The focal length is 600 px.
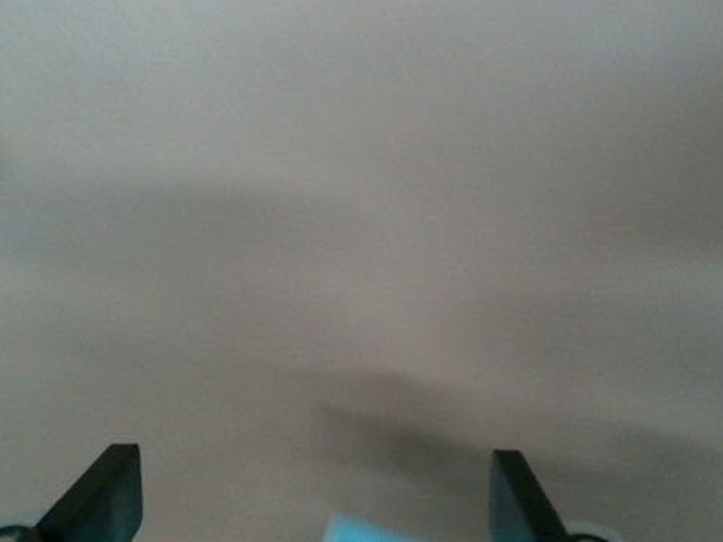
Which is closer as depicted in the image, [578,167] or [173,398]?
[578,167]

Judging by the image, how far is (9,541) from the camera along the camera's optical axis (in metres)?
0.106

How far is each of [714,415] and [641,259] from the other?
0.065 meters

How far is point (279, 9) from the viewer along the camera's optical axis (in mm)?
201

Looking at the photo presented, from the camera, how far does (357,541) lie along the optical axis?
19.6cm

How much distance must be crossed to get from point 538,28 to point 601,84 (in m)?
0.028

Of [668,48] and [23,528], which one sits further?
[668,48]

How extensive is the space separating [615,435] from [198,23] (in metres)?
0.213

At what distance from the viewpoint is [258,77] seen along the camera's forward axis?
207 millimetres

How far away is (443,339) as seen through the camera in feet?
0.724

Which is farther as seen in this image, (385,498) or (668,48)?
(385,498)

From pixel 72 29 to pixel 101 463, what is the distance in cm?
15.7

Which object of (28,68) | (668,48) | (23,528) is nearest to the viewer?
(23,528)

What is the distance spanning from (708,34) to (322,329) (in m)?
0.165

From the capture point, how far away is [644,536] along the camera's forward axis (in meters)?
0.230

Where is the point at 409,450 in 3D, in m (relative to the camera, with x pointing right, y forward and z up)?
(0.019, 0.232, -0.070)

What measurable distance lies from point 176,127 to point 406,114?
83mm

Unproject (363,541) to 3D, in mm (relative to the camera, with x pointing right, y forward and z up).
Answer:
(1, 196, -89)

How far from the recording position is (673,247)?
0.674ft

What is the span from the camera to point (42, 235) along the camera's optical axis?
22.8 centimetres

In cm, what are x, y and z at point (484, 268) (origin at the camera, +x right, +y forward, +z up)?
(4.4, 21.3, 0.1)

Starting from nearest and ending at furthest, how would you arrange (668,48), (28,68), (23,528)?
(23,528) → (668,48) → (28,68)

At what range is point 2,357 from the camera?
9.52 inches
